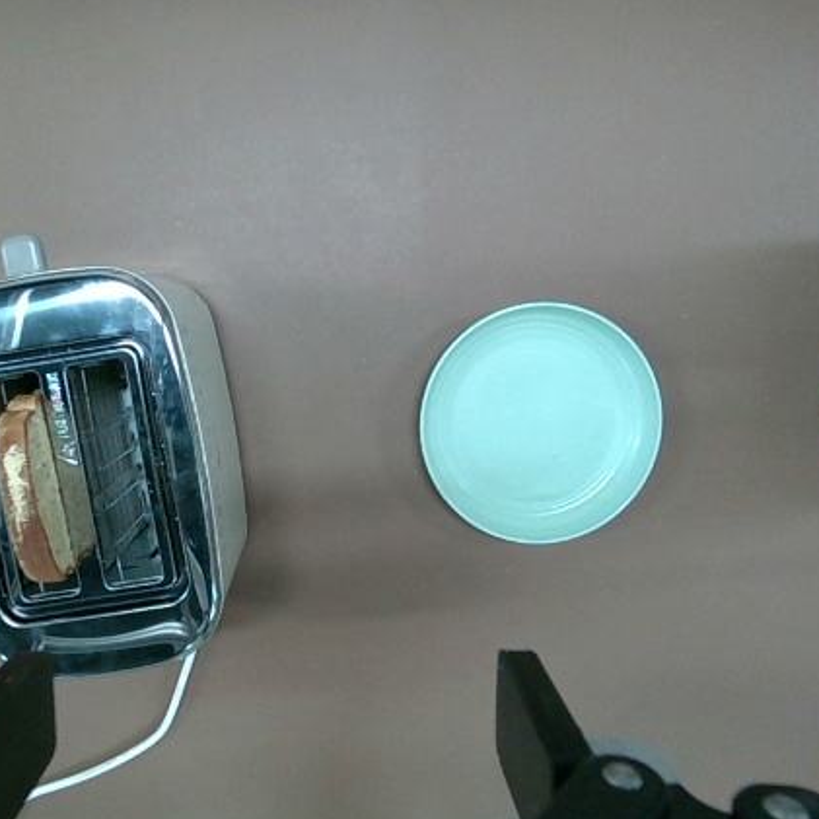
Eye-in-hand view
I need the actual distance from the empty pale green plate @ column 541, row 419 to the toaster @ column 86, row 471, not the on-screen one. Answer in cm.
They're about 36.7 cm apart.
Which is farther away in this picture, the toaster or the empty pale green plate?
The more distant is the empty pale green plate.
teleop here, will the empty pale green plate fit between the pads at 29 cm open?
yes
